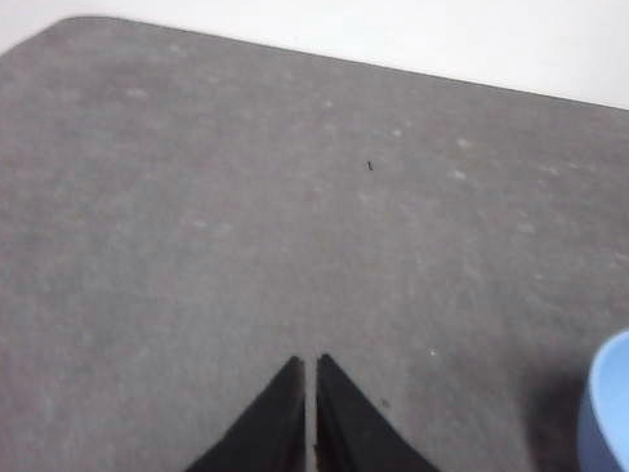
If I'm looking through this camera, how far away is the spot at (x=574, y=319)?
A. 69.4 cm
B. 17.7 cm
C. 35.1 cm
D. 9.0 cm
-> C.
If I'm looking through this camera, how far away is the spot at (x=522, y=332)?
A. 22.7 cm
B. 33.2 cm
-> B.
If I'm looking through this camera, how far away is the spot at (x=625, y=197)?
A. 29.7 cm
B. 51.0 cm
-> B.
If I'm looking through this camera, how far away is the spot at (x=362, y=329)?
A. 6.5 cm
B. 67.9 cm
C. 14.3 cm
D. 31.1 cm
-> D.
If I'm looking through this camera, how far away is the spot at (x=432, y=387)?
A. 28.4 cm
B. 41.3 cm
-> A.
